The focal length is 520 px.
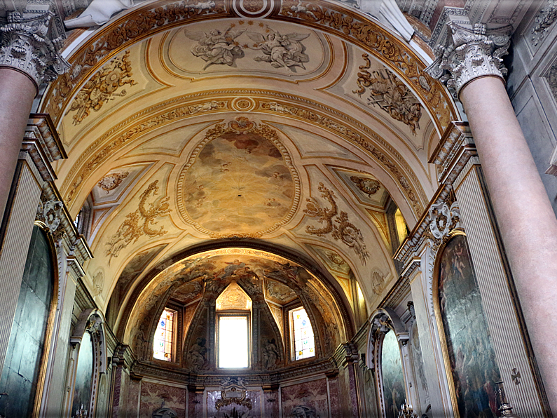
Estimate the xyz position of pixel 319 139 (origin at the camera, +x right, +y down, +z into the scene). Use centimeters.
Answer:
(113, -191, 1436)

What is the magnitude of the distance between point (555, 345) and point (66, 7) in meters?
9.30

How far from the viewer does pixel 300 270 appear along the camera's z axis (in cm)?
2136

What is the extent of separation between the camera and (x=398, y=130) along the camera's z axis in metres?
12.2

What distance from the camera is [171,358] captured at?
73.8 ft

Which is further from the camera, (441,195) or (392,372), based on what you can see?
(392,372)

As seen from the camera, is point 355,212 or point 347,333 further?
point 347,333

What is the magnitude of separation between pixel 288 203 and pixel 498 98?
10.8 m

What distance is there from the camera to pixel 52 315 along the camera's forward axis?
1094 centimetres

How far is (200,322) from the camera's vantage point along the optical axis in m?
23.5

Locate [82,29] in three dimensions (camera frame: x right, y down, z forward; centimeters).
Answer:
(-358, -328, 944)

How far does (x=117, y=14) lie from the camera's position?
9808mm

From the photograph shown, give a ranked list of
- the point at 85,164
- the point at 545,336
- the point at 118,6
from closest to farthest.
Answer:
the point at 545,336 < the point at 118,6 < the point at 85,164

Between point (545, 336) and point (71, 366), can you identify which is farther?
point (71, 366)

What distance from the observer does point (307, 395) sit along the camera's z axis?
21271 mm

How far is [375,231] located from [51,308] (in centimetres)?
943

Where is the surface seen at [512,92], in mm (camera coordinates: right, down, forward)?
(3750, -1859, 8474)

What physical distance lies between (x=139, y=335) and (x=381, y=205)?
1128cm

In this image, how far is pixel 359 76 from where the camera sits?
38.7ft

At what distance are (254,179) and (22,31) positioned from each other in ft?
32.8

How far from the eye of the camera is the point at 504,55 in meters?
8.52

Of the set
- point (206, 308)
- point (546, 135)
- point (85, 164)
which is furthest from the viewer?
point (206, 308)

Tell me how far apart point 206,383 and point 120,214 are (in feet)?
32.3
